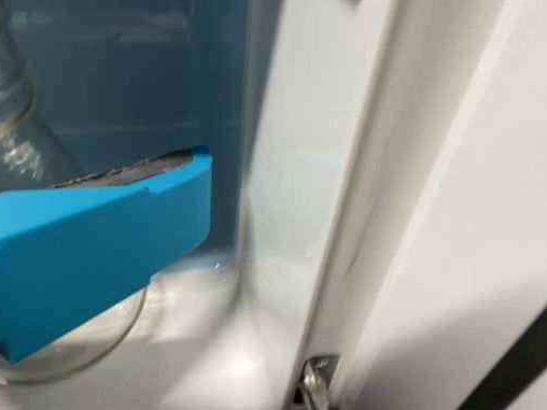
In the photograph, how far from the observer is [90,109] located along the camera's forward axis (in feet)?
0.979

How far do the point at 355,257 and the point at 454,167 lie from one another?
3.8 centimetres

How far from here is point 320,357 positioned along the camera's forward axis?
15.0cm

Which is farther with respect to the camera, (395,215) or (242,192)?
(242,192)

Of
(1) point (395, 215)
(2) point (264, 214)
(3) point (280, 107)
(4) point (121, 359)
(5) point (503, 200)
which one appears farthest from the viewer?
(4) point (121, 359)

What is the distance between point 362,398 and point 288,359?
28 millimetres

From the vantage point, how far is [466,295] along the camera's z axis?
9.5 cm

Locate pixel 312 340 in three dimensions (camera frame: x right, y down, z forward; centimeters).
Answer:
(1.2, 4.2, 14.4)

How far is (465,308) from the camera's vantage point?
0.316 ft

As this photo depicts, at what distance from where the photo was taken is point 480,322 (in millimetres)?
94

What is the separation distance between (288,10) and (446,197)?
0.218 ft

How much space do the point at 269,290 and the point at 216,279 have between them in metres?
0.061

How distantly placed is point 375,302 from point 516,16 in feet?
0.236

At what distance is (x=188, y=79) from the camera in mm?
299

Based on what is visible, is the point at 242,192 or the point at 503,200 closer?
the point at 503,200

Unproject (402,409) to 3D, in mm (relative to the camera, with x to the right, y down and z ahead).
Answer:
(33, 54, 123)

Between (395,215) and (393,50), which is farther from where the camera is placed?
(395,215)

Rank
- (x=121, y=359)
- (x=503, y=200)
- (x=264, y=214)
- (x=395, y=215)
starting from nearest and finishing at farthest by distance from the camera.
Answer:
(x=503, y=200) < (x=395, y=215) < (x=264, y=214) < (x=121, y=359)

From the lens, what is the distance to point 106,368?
0.620 feet

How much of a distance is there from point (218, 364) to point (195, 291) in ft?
0.131

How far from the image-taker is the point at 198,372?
0.192 meters

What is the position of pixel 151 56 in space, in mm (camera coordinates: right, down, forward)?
(-75, -91, 287)

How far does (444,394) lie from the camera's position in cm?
10.8
